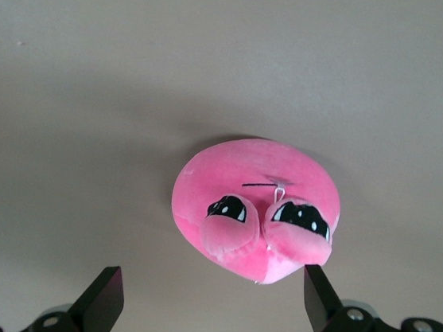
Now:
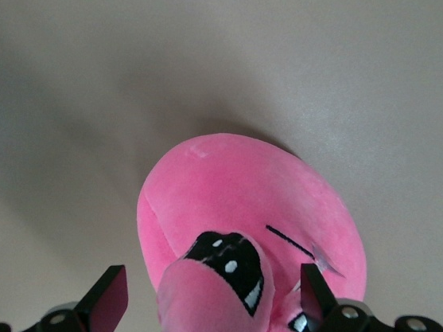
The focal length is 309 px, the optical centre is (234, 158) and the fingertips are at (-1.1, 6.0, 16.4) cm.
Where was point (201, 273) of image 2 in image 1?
[211, 219]
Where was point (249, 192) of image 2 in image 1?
[223, 174]
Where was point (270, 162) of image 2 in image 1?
[229, 151]
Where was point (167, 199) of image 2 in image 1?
[186, 206]
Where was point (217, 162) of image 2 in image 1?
[200, 170]
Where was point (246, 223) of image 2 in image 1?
[230, 190]
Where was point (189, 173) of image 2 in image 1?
[189, 185]
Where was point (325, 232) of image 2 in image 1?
[279, 168]
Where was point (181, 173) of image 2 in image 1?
[186, 188]
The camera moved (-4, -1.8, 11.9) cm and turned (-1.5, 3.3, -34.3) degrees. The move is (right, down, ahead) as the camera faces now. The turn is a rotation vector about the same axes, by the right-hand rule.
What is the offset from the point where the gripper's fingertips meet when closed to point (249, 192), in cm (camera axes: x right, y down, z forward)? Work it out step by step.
In image 1: (223, 174)
Lens distortion: small
With the camera's turn undone = (223, 174) rotated by (1.5, -3.3, 34.3) degrees = (201, 152)
Parallax in x = 201 - 249 = -48 px
Pixels from centre = 201 - 234 = -33 px
Depth = (focal length · move right - pixels from centre · move ahead) / parallax = (309 · (-4) - (-33) · 11.9) / (-48) = (-1236 - (-392.7)) / (-48) = -843.3 / (-48) = 17.6 cm
Right of the camera = (x - centre x) · depth / focal length = (249 - 234) · 17.6 / 309 = 0.9 cm
Down from the camera = (y - centre y) · depth / focal length = (192 - 158) · 17.6 / 309 = 1.9 cm
Offset = (right, down, depth) - fingertips = (0.9, 1.9, 17.6) - (-1.1, 6.0, 16.4) = (2.0, -4.1, 1.2) cm
If I closed now, would that point be between the fingertips? no
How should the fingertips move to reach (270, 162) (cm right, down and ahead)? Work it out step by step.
In image 1: (229, 151)
Lens distortion: small
With the camera's turn undone = (229, 151) rotated by (1.5, -3.3, 34.3) degrees = (219, 137)
Parallax in x = 219 - 270 = -51 px
Pixels from centre = 219 - 234 = -15 px
Depth = (focal length · move right - pixels from centre · move ahead) / parallax = (309 · (-4) - (-15) · 11.9) / (-51) = (-1236 - (-178.5)) / (-51) = -1057.5 / (-51) = 20.7 cm
Right of the camera = (x - centre x) · depth / focal length = (270 - 234) · 20.7 / 309 = 2.4 cm
Down from the camera = (y - centre y) · depth / focal length = (162 - 158) · 20.7 / 309 = 0.3 cm
Offset = (right, down, depth) - fingertips = (2.4, 0.3, 20.7) - (-1.1, 6.0, 16.4) = (3.5, -5.7, 4.3) cm
If I closed now, would that point be between the fingertips? no
